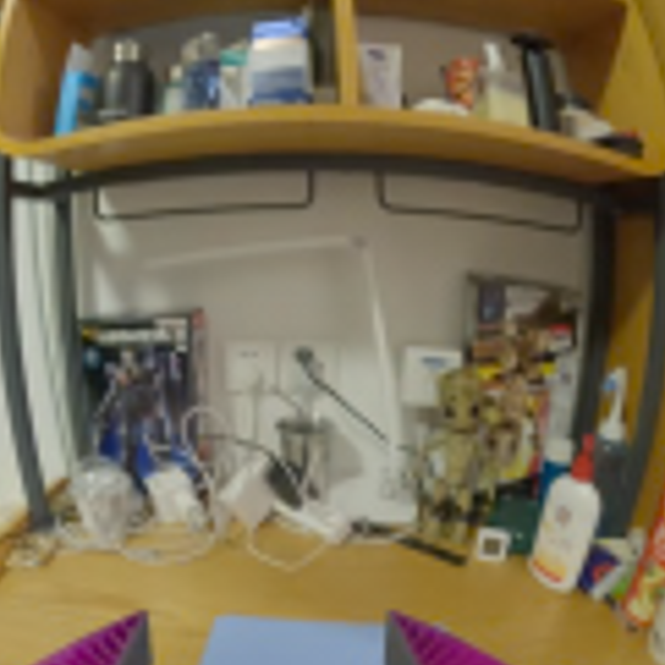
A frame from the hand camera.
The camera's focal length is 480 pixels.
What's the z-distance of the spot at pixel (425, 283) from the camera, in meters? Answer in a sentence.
The spot at pixel (425, 283) is at a depth of 0.756 m.
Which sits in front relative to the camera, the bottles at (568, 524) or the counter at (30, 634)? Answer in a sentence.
Checking the bottles at (568, 524) against the counter at (30, 634), the one with less depth is the counter.
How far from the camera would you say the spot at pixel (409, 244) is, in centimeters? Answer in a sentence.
Relative to the camera, the spot at pixel (409, 244) sits at a depth of 74.8 cm.
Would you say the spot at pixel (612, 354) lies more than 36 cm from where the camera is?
yes
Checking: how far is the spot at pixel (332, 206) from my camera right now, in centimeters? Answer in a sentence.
The spot at pixel (332, 206) appears at a camera distance of 73.9 cm.
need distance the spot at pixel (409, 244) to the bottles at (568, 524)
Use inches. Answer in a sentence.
In the real scene, the spot at pixel (409, 244) and the bottles at (568, 524) are separated by 18.3 in, point to point.
